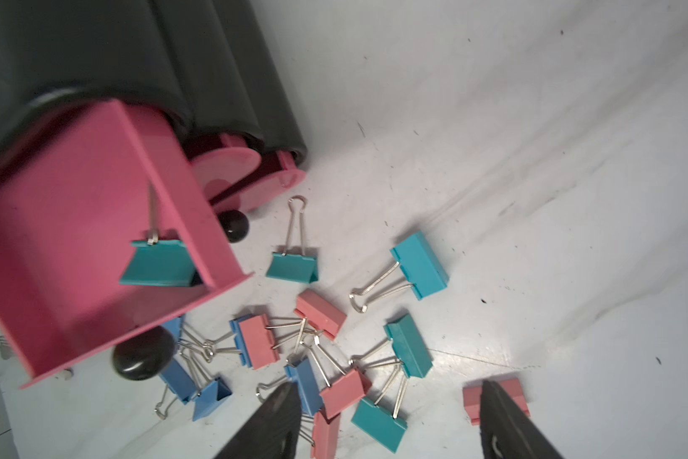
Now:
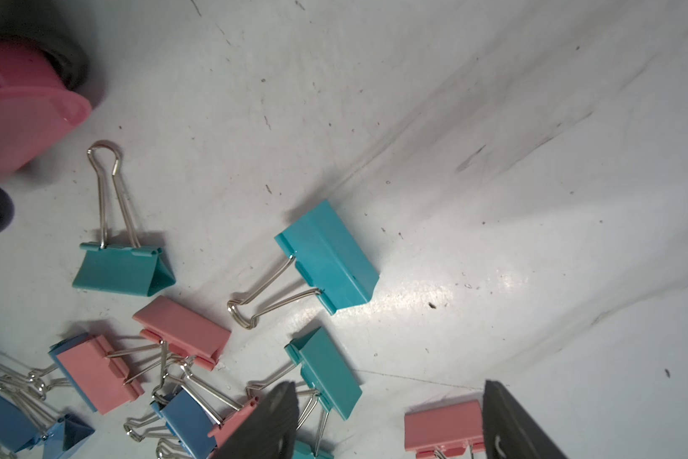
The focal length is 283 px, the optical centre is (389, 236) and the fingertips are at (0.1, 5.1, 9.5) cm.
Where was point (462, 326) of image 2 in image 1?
[504, 317]
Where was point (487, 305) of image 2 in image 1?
[521, 302]
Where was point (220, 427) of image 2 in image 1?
[330, 388]
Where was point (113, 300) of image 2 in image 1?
[275, 291]
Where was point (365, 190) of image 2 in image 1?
[443, 225]
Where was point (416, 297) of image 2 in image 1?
[472, 294]
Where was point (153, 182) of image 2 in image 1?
[320, 218]
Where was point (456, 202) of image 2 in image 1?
[498, 233]
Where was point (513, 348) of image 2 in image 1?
[541, 335]
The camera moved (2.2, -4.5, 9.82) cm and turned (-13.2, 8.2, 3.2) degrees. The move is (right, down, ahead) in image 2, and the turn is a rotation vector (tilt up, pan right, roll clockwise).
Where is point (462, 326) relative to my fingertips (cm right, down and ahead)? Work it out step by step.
Same point in image 1: (504, 317)
Lens distortion: small
With the camera's turn undone = (504, 317) rotated by (13.2, -8.2, -3.2) degrees = (458, 243)
Parallax in y = 243 − 326 = -83 px
Pixels from centre = 243 − 236 = 7 px
Depth = (focal length × move down − pixels from centre × move ahead) ÷ parallax = (283 × (-4.5) − 7 × 9.82) ÷ (-83) = (-1273.5 − 68.74) ÷ (-83) = -1342.24 ÷ (-83) = 16.2 cm
Right of the camera ≈ 4.1 cm
Down from the camera ≈ 4.8 cm
From the fingertips = (right, down, depth) − fingertips = (4.1, 4.8, 16.2) − (0.1, 5.1, 9.5) = (4.0, -0.3, 6.7) cm
Between the fingers? no
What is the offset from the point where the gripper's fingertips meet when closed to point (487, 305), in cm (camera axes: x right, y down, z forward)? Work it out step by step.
Same point in image 1: (521, 302)
Lens distortion: small
With the camera's turn undone = (521, 302) rotated by (13.2, -8.2, -3.2) degrees = (473, 228)
Parallax in y = 228 − 305 = -77 px
Pixels from centre = 228 − 236 = -8 px
Depth = (focal length × move down − pixels from centre × move ahead) ÷ parallax = (283 × (-4.5) − (-8) × 9.82) ÷ (-77) = (-1273.5 − (-78.56)) ÷ (-77) = -1194.94 ÷ (-77) = 15.5 cm
Right of the camera ≈ 5.4 cm
Down from the camera ≈ 3.5 cm
From the fingertips = (right, down, depth) − fingertips = (5.4, 3.5, 15.5) − (0.1, 5.1, 9.5) = (5.3, -1.6, 6.0) cm
Between the fingers? no
